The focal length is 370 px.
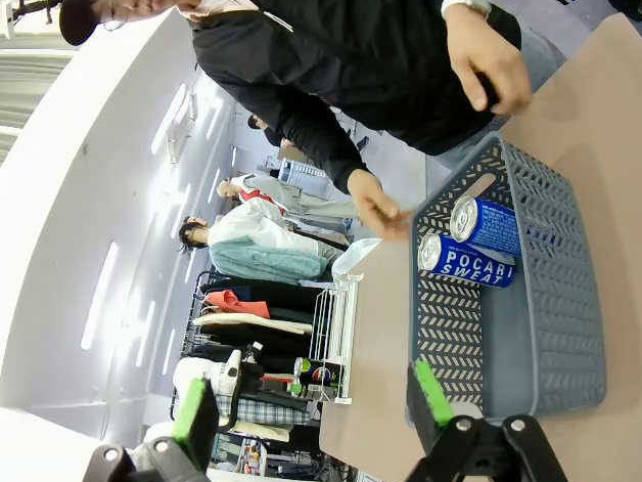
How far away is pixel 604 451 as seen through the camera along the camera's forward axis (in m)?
0.27

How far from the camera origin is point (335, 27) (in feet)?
1.85

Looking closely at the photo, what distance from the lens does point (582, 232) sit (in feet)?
1.27

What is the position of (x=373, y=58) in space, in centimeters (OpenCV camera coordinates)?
(9.2, -31.7, 59.3)

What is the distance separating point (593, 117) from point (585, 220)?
154mm

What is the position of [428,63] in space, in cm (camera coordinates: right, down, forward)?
(19.0, -31.2, 58.9)

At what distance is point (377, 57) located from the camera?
0.59 m

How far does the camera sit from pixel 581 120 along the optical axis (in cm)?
43.6

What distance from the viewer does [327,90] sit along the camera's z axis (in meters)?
0.66

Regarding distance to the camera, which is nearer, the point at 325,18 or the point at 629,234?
the point at 629,234

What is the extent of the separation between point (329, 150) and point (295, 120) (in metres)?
0.10

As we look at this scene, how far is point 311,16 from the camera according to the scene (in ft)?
1.84

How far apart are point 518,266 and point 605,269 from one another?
5.89 inches

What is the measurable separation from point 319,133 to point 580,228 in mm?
524

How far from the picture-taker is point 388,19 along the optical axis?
1.812 ft

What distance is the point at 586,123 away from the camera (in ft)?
1.39

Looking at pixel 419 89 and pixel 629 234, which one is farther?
pixel 419 89

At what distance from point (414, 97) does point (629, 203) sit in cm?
42.9

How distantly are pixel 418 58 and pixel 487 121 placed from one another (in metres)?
0.21

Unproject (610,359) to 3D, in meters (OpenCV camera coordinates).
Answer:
(0.325, 0.128, 0.310)
